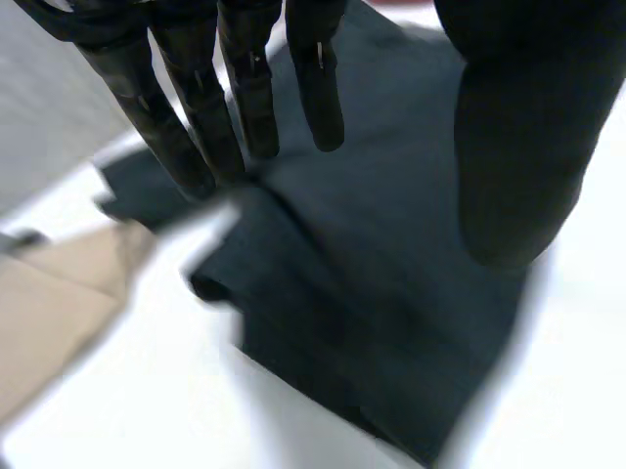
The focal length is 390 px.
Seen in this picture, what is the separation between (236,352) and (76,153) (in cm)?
51.6

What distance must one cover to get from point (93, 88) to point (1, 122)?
5.48 inches

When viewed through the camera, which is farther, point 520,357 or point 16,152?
point 16,152

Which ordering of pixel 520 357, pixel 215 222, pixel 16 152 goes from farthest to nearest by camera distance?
pixel 16 152, pixel 215 222, pixel 520 357

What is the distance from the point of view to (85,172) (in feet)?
2.07

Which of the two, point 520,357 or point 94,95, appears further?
point 94,95

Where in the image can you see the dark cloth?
(372, 293)

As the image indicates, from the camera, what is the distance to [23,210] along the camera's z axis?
0.60 metres

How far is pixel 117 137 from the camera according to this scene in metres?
0.67

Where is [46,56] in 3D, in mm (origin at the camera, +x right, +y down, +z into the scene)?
(-401, -273, 571)

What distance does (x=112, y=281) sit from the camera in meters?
0.40

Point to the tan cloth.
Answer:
(58, 304)

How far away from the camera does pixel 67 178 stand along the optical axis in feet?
2.10

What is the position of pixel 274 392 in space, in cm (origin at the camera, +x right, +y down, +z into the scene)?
(-3.1, 12.1, 29.8)

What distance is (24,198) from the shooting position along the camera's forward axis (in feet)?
2.01

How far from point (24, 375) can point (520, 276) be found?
0.45 m

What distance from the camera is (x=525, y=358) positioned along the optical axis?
265mm

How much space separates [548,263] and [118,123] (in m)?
0.68

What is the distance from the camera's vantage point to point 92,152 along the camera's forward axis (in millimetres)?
656
